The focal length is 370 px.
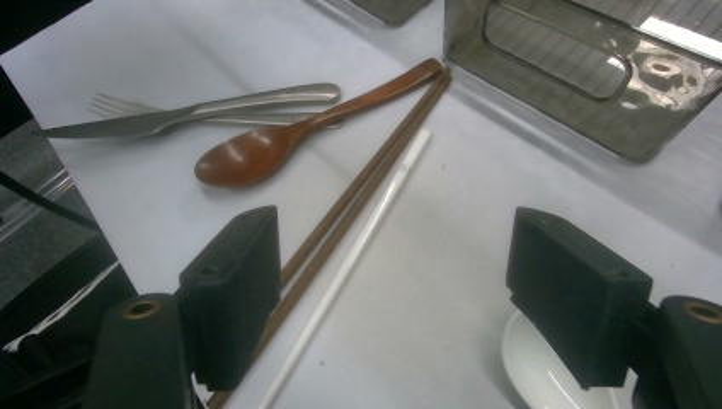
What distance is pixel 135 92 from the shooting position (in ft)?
1.01

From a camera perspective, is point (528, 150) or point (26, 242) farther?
point (26, 242)

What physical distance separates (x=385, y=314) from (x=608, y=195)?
0.469 ft

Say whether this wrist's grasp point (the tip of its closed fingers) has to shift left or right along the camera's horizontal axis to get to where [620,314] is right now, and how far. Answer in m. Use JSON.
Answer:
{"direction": "right", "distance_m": 0.039}

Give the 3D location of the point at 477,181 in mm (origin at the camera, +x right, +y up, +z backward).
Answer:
(71, 14, -225)

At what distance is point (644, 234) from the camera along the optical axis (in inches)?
7.73

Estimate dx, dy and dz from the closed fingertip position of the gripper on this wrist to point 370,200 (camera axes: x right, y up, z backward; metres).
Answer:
(-0.003, 0.009, -0.119)

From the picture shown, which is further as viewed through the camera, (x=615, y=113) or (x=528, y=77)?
(x=528, y=77)

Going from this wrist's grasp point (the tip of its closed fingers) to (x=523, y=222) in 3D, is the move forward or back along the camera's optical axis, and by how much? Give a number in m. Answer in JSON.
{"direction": "back", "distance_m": 0.021}

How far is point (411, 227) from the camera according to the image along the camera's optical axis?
0.22m

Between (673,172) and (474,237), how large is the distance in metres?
0.12

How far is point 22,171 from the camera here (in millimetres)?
1216

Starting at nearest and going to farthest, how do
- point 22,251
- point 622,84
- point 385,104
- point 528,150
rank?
1. point 622,84
2. point 528,150
3. point 385,104
4. point 22,251

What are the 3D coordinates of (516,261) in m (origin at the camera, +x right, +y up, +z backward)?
(0.040, -0.015, -0.096)

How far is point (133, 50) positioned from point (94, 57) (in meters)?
0.04

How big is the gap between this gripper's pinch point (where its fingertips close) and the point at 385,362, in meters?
0.11

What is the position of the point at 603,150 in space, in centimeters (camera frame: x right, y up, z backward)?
(14.6, 3.2, -22.0)

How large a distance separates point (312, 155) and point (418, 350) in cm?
14.0

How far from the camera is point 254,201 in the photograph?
0.803 feet

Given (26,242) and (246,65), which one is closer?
(246,65)

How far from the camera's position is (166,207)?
0.26m

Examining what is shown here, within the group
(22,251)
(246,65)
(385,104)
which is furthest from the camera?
(22,251)

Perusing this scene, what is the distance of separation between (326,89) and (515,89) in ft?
0.42

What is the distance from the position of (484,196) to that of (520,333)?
78mm

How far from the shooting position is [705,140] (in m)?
0.21

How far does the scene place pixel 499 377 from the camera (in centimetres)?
17.9

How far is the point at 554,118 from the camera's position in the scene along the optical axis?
0.759 feet
